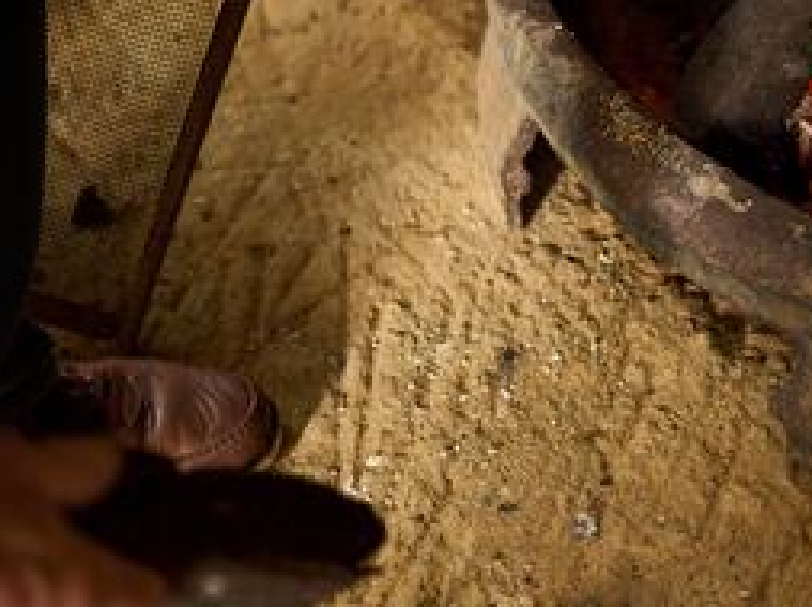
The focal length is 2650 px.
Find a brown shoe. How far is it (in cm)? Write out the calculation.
Location: (165, 412)
Endpoints: (52, 393), (277, 431)
Size in pixels = √((277 - 52)² + (431 - 393)²) = 228 px
Physical size ≈ 12.5 cm
Depth = focal length × physical size / size in pixels = 2650 × 12.5 / 228 = 145.3 cm
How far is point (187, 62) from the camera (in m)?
1.441
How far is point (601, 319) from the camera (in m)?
1.521
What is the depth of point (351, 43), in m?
1.707
